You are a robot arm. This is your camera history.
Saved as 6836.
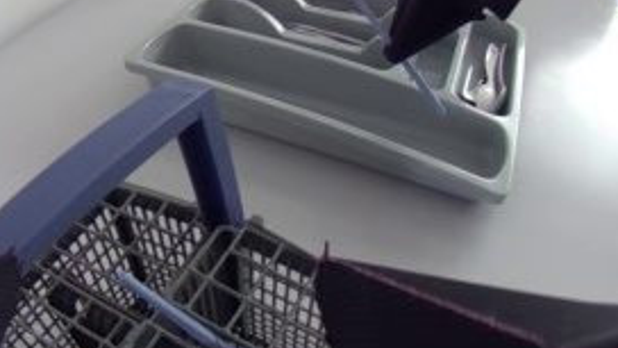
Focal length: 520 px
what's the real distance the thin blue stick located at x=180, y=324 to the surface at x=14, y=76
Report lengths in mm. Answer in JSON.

{"estimate_mm": 496}

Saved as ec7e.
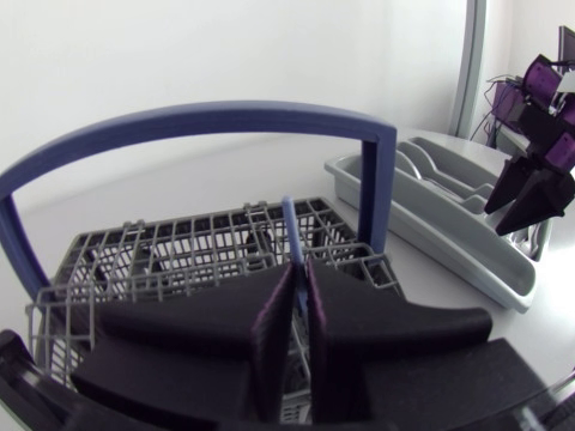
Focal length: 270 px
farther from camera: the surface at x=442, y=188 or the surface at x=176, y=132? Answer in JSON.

{"estimate": "surface at x=442, y=188"}

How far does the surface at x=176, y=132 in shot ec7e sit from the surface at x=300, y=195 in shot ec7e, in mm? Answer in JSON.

{"estimate_mm": 360}

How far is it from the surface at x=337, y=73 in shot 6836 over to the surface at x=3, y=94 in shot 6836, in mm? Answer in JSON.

{"estimate_mm": 373}

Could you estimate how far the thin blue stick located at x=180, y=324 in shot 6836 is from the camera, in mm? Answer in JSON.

{"estimate_mm": 177}

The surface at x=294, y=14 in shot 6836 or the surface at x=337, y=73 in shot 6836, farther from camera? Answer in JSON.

{"estimate": "surface at x=294, y=14 in shot 6836"}

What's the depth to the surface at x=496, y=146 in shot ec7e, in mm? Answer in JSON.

{"estimate_mm": 1017}

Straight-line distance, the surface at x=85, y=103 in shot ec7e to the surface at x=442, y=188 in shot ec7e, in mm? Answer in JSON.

{"estimate_mm": 711}

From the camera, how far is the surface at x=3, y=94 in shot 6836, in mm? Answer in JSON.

{"estimate_mm": 506}

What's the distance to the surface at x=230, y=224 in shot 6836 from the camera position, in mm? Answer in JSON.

{"estimate_mm": 230}

